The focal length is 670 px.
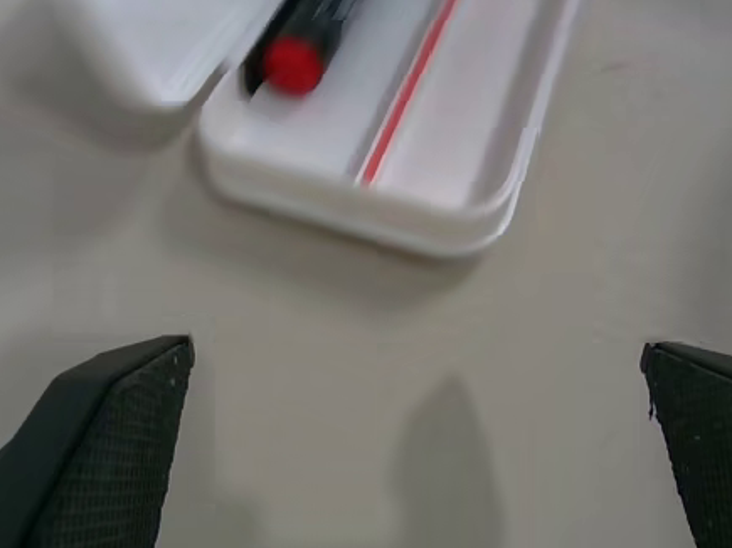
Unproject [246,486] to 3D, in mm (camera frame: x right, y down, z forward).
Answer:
(-24, 43, 130)

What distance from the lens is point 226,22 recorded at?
0.187m

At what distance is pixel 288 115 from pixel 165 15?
1.54 inches

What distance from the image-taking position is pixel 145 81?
6.15 inches

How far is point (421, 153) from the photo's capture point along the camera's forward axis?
179 millimetres

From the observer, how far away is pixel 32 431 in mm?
69

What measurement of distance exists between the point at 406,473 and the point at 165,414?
0.058m

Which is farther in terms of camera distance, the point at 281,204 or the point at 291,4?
the point at 291,4

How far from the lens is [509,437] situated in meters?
0.137

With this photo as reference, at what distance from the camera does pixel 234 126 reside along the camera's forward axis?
181 millimetres

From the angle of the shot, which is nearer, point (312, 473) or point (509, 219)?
point (312, 473)

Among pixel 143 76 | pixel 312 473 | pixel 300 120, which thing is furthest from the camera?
pixel 300 120

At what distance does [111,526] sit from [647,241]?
143 mm

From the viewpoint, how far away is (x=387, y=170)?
0.175 m

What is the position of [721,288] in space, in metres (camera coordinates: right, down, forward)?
(0.087, 0.003, 0.160)

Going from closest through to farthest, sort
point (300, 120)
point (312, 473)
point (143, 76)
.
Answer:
point (312, 473) < point (143, 76) < point (300, 120)

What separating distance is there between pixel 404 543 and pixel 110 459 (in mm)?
71

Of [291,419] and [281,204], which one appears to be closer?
[291,419]

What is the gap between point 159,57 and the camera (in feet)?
0.537

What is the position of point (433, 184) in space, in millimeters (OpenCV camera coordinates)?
(17, -23, 171)

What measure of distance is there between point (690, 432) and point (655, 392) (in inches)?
0.48

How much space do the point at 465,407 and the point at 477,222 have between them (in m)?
0.042

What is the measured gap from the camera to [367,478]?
0.132 metres
